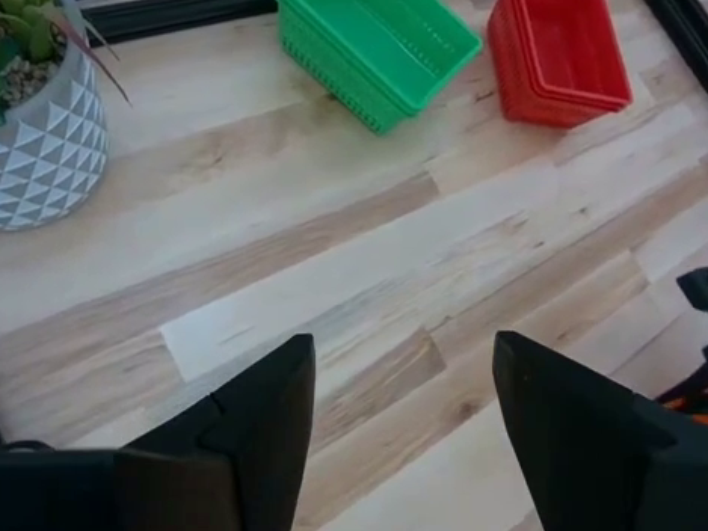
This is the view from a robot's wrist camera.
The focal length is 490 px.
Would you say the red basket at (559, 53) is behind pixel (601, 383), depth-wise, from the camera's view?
Yep.
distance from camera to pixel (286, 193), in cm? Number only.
40.6
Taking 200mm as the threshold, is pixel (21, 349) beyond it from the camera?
Yep.
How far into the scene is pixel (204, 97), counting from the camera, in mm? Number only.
408
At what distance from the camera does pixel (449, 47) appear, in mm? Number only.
450
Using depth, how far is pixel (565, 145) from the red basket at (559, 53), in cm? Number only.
11.1
